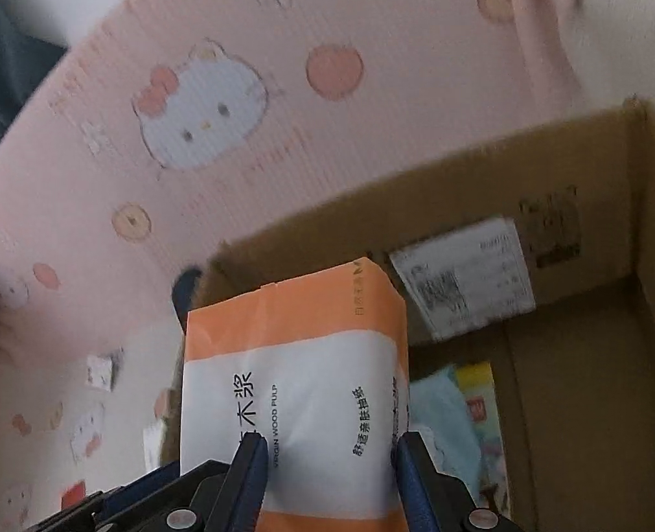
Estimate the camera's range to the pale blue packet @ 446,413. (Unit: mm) Roughly 234mm
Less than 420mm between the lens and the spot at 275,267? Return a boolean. True
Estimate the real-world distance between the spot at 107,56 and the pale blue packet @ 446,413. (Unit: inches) Roughly 21.3in
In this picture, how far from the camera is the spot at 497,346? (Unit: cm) Roughly 30.6cm
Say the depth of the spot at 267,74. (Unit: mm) Roughly 430mm
